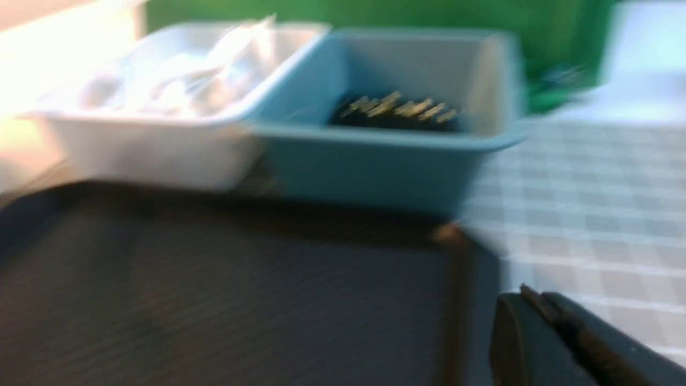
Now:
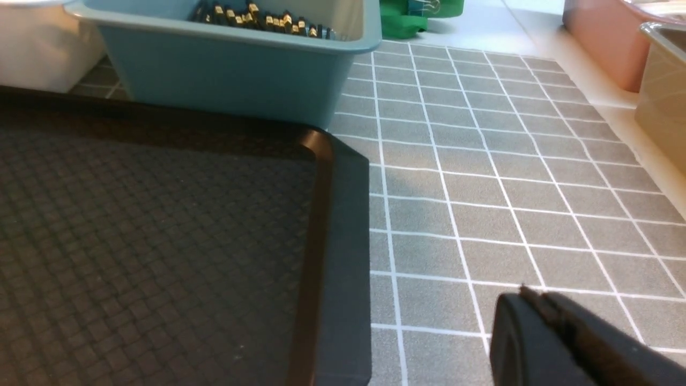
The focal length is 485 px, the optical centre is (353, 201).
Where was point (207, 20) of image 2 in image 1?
[343, 117]
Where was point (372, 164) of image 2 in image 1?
[502, 258]
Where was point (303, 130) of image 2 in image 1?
[434, 222]
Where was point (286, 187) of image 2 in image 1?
[420, 281]
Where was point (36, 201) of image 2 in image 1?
[207, 294]
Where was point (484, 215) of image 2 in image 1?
[634, 317]
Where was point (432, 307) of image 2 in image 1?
out of view
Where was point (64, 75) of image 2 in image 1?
[229, 177]
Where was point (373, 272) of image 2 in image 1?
hidden
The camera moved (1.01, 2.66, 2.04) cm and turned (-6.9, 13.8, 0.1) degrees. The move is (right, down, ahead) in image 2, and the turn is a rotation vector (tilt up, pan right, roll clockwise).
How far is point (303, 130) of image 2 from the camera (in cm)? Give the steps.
In image 1: (434, 222)
Lens distortion: small
With the camera's turn undone = (434, 222) rotated by (6.9, -13.8, -0.1) degrees = (316, 163)
Parallax in y = 163 − 130 = 33 px
Pixels from centre = 163 − 201 = -38 px
Depth = (focal length × move down − pixels from centre × move ahead) ÷ parallax = (485 × 2.66 − (-38) × 2.04) ÷ 33 = (1290.1 − (-77.52)) ÷ 33 = 1367.62 ÷ 33 = 41.4 cm
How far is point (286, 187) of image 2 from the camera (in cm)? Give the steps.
In image 1: (420, 281)
Lens distortion: small
With the camera's turn undone = (420, 281) rotated by (6.9, -13.8, -0.1) degrees = (302, 221)
Parallax in y = 221 − 187 = 34 px
Pixels from centre = 221 − 201 = 20 px
Depth = (focal length × move down − pixels from centre × move ahead) ÷ parallax = (485 × 2.66 − 20 × 2.04) ÷ 34 = (1290.1 − 40.8) ÷ 34 = 1249.3 ÷ 34 = 36.7 cm
